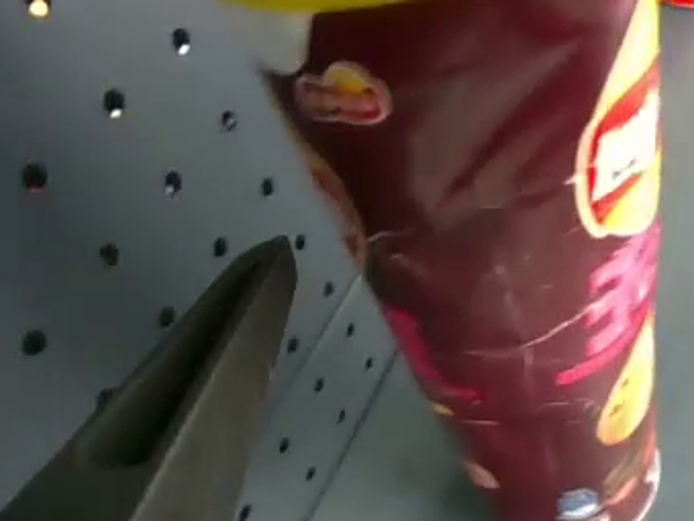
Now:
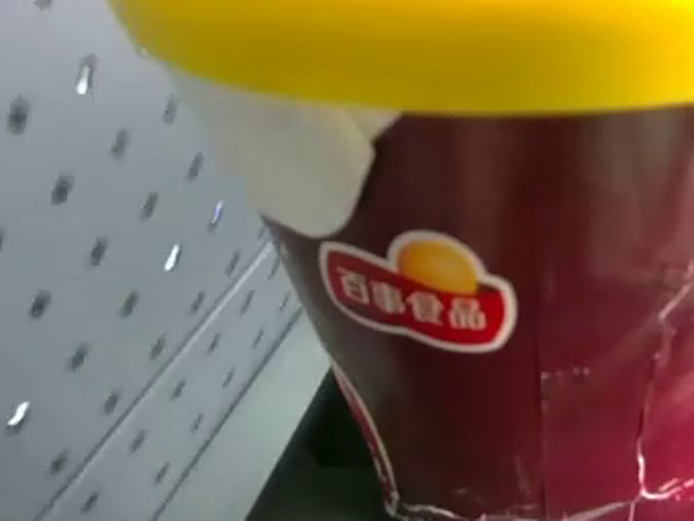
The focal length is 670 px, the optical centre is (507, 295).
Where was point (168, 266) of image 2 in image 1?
hidden
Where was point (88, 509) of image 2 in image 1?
[284, 450]
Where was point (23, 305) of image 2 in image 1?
[207, 242]
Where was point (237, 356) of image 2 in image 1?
hidden
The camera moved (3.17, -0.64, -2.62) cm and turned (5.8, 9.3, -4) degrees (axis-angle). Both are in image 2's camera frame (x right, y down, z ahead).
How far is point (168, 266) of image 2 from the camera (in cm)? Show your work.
Same point in image 1: hidden, so can't triangulate
Estimated depth: about 25.0 cm
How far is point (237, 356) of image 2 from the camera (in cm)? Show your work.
Same point in image 1: hidden, so can't triangulate
Estimated depth: about 30.8 cm
